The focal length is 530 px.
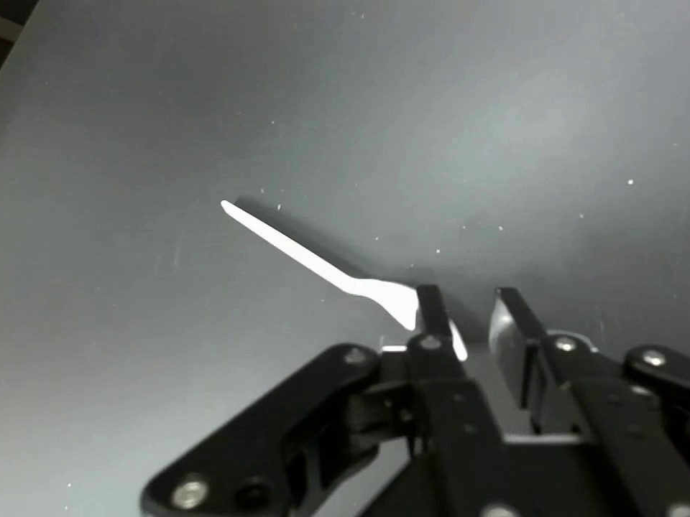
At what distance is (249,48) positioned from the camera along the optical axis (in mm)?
273

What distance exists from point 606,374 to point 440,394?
4.1cm

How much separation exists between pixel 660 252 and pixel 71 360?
0.323m

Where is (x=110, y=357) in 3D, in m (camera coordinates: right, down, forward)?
(-0.137, 0.058, 0.317)

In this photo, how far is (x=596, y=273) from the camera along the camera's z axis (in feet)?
0.685

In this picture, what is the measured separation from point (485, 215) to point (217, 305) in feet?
0.488

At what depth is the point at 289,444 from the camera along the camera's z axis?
9.4cm

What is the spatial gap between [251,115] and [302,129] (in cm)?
3.1

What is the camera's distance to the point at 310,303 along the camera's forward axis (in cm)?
26.3

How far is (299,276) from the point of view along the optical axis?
0.265 m

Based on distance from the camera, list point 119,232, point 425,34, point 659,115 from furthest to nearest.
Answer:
point 119,232 > point 425,34 > point 659,115

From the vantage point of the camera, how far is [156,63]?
297 mm

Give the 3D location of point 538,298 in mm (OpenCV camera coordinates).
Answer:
(82, 17, 218)

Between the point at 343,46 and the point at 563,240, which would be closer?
the point at 563,240

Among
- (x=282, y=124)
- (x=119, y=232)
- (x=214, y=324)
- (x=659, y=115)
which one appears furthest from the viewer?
(x=119, y=232)

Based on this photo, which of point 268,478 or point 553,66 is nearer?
point 268,478

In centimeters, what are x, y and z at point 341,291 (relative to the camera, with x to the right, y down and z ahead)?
(-0.2, 1.6, 25.6)

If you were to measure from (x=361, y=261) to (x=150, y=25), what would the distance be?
179 millimetres

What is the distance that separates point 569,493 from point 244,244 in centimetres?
21.9

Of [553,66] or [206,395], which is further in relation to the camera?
[206,395]

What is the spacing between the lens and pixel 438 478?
8.0cm

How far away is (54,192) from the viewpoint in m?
0.332

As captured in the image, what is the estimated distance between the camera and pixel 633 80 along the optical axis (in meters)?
0.202
